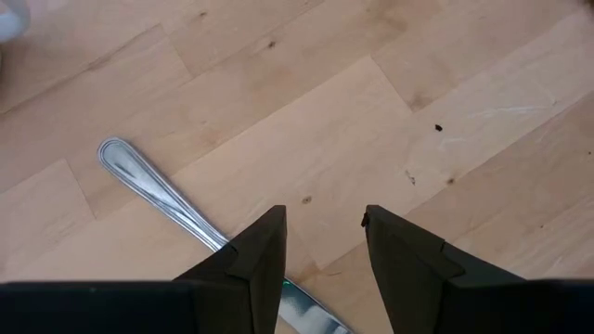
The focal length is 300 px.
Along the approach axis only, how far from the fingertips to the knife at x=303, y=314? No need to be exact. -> Approx. 0.03 meters
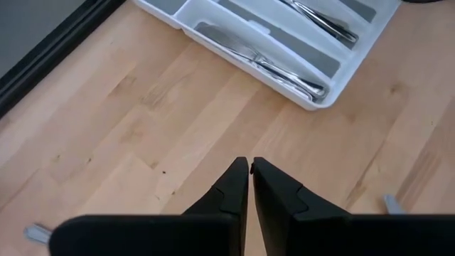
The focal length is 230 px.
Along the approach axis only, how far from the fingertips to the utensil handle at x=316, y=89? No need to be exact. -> Approx. 0.24 meters
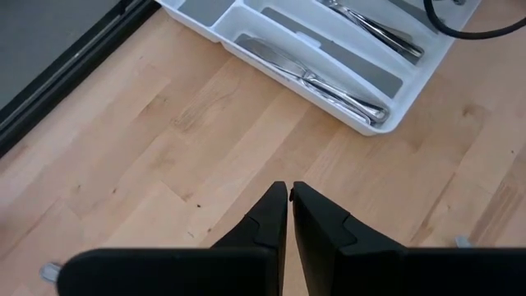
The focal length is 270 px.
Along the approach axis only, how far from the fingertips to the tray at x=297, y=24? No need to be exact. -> Approx. 0.33 meters
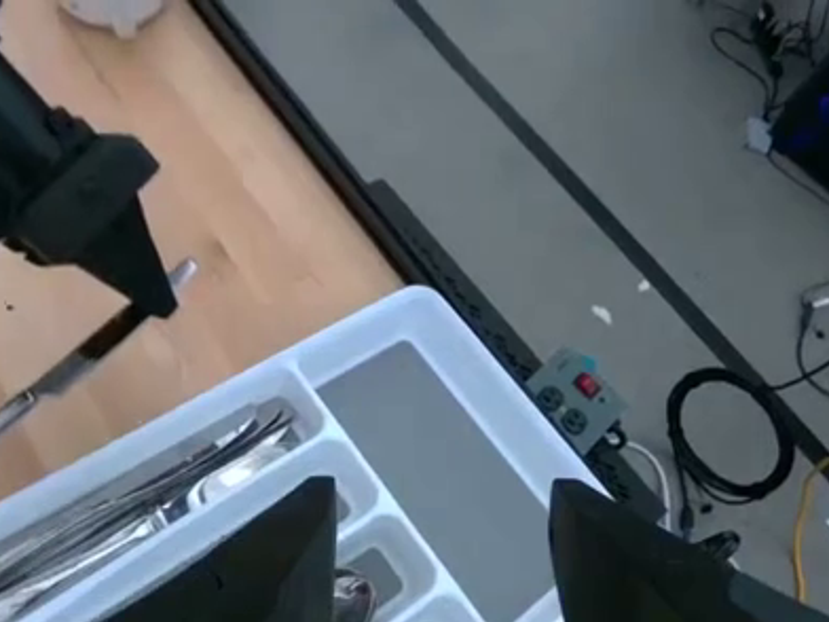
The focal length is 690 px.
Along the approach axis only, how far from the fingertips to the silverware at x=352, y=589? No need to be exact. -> Approx. 0.24 meters
